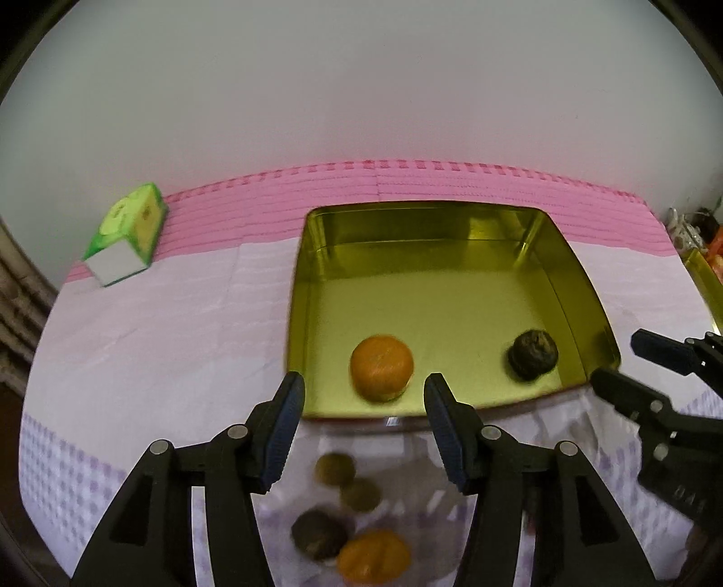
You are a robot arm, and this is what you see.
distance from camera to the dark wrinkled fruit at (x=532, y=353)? 17.5 cm.
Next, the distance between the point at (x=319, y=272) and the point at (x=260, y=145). 24.1 cm.
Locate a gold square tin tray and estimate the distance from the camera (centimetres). (x=452, y=235), 26.2 cm
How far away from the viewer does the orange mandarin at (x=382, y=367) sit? 16.9 cm.
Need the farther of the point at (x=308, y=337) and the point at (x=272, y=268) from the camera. The point at (x=272, y=268).
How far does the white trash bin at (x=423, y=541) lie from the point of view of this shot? This image doesn't seem to have a white trash bin in it.
